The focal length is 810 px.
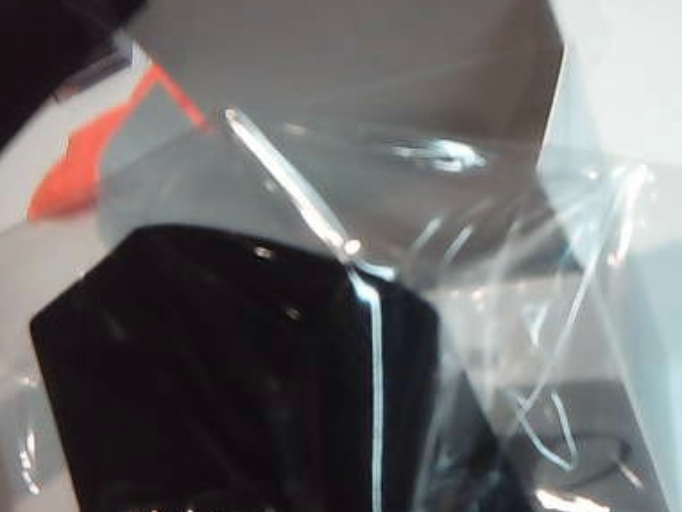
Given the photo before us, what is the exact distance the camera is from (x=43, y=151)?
2.296 feet

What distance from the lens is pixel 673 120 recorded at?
0.410 metres

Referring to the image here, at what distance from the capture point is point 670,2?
1.536 feet

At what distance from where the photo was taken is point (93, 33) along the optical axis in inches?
8.77

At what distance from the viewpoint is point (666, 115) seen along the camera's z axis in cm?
41.5

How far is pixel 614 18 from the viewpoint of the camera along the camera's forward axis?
0.482 meters
